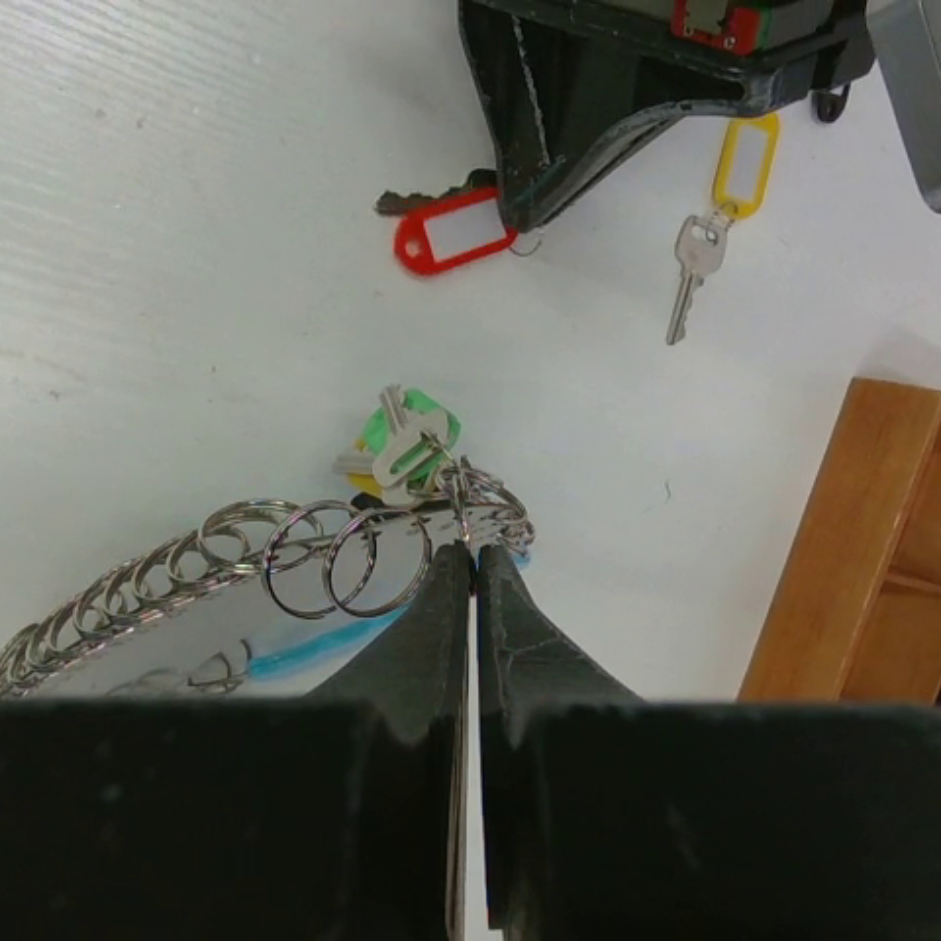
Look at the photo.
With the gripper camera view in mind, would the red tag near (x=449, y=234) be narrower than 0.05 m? yes
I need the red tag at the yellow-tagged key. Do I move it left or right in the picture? right
